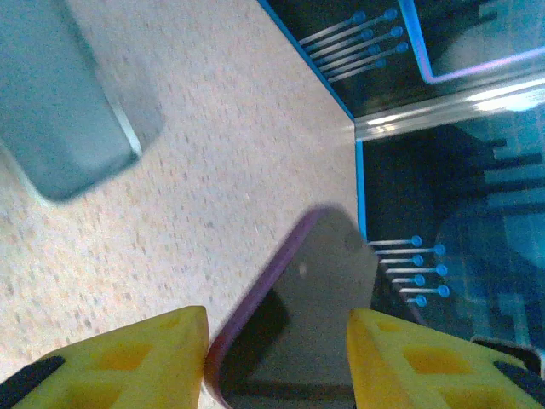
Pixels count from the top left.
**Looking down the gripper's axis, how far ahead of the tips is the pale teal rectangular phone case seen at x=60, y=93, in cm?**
12.7 cm

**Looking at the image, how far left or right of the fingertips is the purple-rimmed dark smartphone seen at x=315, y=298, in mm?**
right 12 mm

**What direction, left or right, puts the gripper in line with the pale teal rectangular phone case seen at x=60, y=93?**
left

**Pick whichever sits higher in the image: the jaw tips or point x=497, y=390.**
the jaw tips

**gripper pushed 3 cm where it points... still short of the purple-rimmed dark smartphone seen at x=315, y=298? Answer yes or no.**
no

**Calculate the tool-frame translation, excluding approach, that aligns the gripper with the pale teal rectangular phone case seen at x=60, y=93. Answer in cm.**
left 12.5 cm and up 4.4 cm

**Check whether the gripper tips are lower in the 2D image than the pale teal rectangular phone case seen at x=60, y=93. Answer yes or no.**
yes

